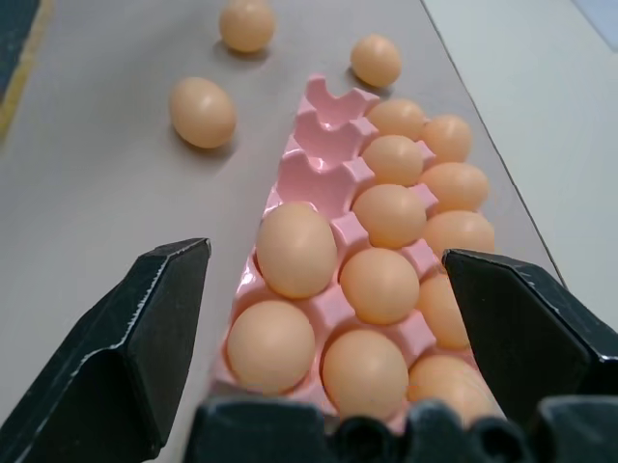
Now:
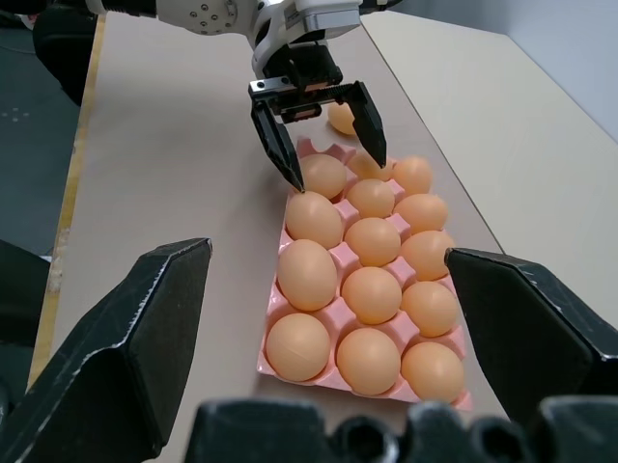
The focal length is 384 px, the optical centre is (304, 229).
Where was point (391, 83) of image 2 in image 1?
[431, 31]
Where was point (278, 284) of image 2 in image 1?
[256, 258]
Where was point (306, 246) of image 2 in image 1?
[299, 212]
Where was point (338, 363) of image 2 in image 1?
[323, 372]
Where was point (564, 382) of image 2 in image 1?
on the gripper
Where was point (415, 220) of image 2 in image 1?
[445, 195]
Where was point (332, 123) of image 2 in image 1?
[353, 64]
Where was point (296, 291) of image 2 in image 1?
[279, 271]
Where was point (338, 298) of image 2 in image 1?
[334, 285]
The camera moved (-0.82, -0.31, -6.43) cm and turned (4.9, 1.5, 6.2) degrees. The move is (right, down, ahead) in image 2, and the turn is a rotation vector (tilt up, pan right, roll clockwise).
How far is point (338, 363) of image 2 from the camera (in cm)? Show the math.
Same point in image 1: (323, 372)
Lens distortion: small
Corrected for the turn = (323, 372) rotated by (-4.9, -1.5, -6.2) degrees = (331, 408)
Disparity in y = 408 − 363 = 45 px
Pixels from centre = 408 − 229 = 179 px
Depth = (focal length × move down − pixels from centre × move ahead) / disparity = (384 × (-0.31) − 179 × (-6.43)) / 45 = (-119.04 − (-1150.97)) / 45 = 1031.93 / 45 = 22.9 cm
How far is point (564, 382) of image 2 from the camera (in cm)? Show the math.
Same point in image 1: it moves with the camera, so can't triangulate
Estimated depth ≈ 6.3 cm
